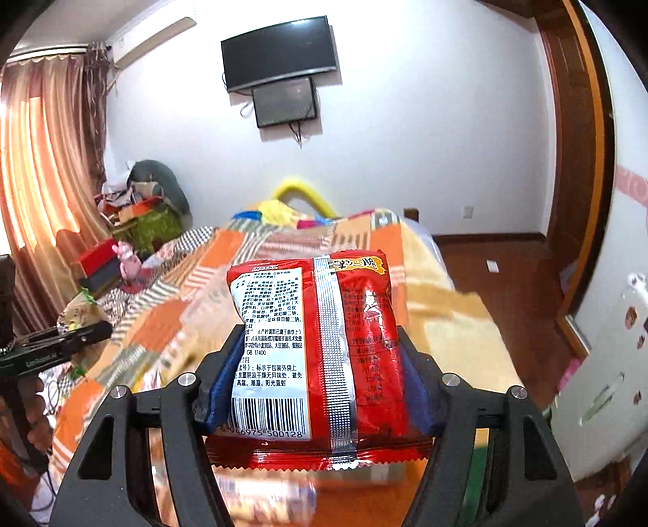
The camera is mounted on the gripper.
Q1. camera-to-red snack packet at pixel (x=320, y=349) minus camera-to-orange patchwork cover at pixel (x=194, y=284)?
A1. That's about -59.8 centimeters.

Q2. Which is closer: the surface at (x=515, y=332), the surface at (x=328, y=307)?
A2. The surface at (x=328, y=307) is in front.

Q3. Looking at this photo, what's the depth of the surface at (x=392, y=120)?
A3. Roughly 133.6 centimeters.

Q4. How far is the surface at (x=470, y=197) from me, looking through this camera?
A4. I'd estimate 151.8 centimeters.

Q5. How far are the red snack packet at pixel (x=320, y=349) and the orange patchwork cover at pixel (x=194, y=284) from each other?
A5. 70.2 centimeters or so.

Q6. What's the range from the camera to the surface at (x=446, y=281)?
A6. Estimated at 52.4 centimeters.

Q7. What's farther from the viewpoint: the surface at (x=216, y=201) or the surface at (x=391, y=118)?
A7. That would be the surface at (x=216, y=201).

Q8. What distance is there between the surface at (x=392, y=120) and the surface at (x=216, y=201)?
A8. Around 136.9 centimeters.

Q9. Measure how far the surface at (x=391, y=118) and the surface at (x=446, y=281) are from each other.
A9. It's about 128.0 centimeters.

